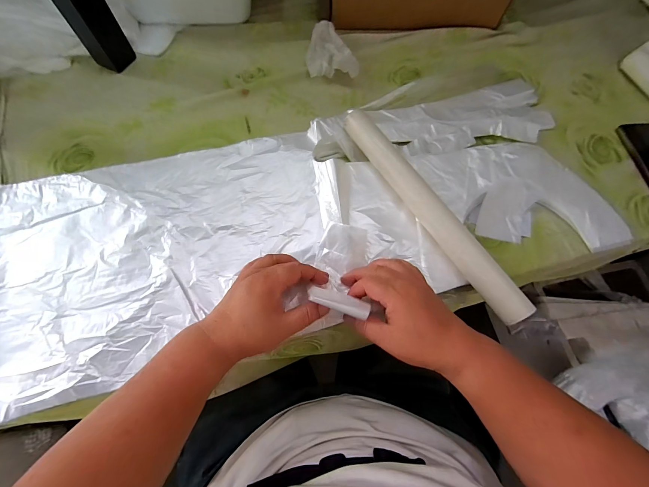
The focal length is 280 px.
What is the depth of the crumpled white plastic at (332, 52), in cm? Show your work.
Endpoints: (328, 21), (328, 78)
Physical span ≈ 10.8 cm
Apparent span = 78 - 21 = 57 px
Distance from the camera = focal length × physical span / apparent span = 280 × 10.8 / 57 = 53.1 cm
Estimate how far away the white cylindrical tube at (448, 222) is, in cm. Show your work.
Endpoints: (346, 115), (523, 320)
Physical span ≈ 37.6 cm
Apparent span = √((523 - 346)² + (320 - 115)²) = 271 px
Distance from the camera = focal length × physical span / apparent span = 280 × 37.6 / 271 = 38.8 cm
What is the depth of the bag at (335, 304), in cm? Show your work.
Endpoints: (307, 289), (370, 313)
Physical span ≈ 7.1 cm
Apparent span = √((370 - 307)² + (313 - 289)²) = 67 px
Distance from the camera = focal length × physical span / apparent span = 280 × 7.1 / 67 = 29.7 cm
